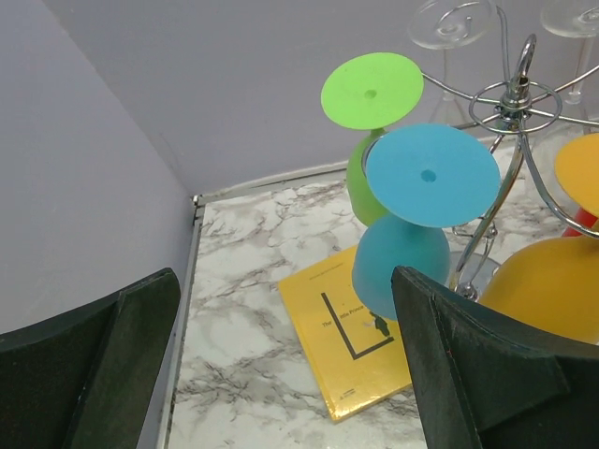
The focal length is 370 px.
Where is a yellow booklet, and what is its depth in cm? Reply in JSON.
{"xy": [352, 346], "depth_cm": 48.9}
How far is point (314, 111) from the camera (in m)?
0.629
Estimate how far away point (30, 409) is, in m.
0.068
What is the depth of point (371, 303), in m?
0.325
